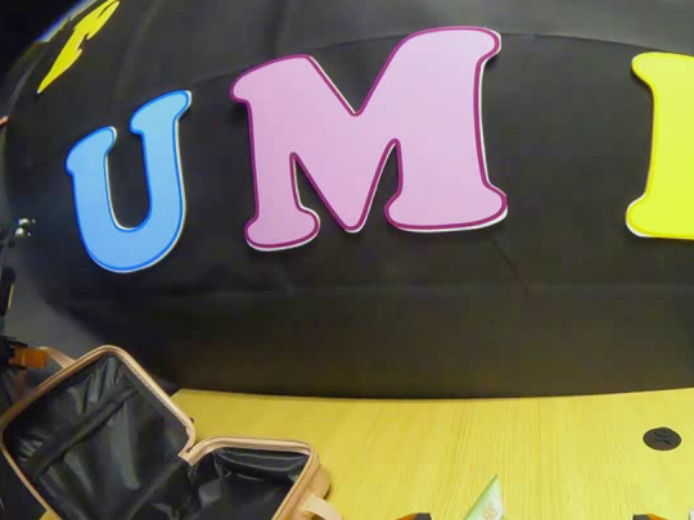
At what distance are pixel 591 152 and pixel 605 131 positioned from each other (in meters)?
0.04

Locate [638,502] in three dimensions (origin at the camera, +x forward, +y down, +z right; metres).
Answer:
(0.294, 0.307, 0.303)

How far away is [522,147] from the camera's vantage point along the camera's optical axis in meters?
0.47

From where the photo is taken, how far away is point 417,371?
2.018 feet

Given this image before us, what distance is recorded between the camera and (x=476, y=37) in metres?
0.45

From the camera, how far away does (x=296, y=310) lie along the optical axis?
632 mm

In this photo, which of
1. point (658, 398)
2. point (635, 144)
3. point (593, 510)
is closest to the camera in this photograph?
point (593, 510)

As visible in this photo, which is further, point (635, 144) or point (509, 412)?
point (509, 412)

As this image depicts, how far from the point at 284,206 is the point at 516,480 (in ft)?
1.68

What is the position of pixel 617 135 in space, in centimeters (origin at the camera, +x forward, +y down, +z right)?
(42.4, -20.1, 31.6)

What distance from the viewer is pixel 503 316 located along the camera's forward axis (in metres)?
0.54

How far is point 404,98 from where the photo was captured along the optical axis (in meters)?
0.49

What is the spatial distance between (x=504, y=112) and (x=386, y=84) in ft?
0.51

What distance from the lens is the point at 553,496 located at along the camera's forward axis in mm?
357

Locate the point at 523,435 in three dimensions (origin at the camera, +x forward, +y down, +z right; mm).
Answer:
(489, 282, 237)

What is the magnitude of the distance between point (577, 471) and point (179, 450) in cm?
60.3

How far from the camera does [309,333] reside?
644 mm

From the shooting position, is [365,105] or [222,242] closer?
[365,105]

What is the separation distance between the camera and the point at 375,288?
22.77 inches

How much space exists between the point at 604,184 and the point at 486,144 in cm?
16.2

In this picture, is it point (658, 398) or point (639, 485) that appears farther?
point (658, 398)

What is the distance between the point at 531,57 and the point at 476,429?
599 millimetres

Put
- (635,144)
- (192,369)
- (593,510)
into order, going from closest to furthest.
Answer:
1. (593,510)
2. (635,144)
3. (192,369)
